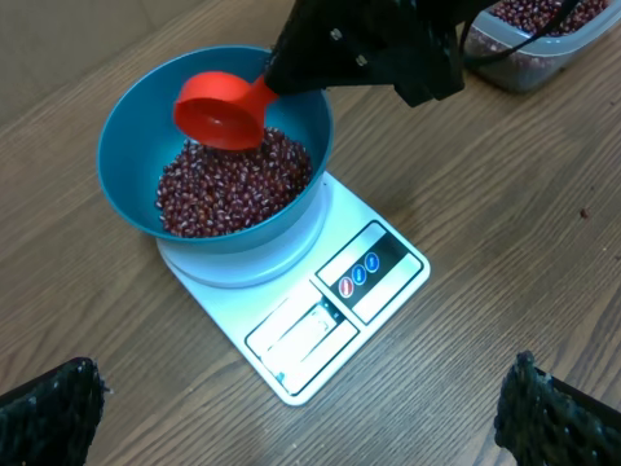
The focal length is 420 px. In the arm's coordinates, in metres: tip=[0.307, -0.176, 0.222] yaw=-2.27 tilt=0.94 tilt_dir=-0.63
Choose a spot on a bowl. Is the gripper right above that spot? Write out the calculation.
Bowl: pixel (131, 143)
Spot straight below the gripper: (335, 431)
Offset right in the image ≈ -0.150 m
Offset up in the image ≈ 0.198 m
Image right, in the arm's axes = (cos(yaw), sin(yaw)) = (cos(-2.27), sin(-2.27)) = (-0.644, -0.765)
Image up, in the arm's axes = (-sin(yaw), cos(yaw)) = (0.765, -0.644)
Move = offset right × image right + offset up × image up = -0.150 × (-0.644, -0.765) + 0.198 × (0.765, -0.644) = (0.248, -0.013) m
Target = tip + move = (0.307, -0.176) + (0.248, -0.013) = (0.555, -0.189) m
Distance to move = √(0.248² + (-0.013)²) = 0.248 m
Lined up (within 0.02 m)? 0.248 ≥ 0.02, so no
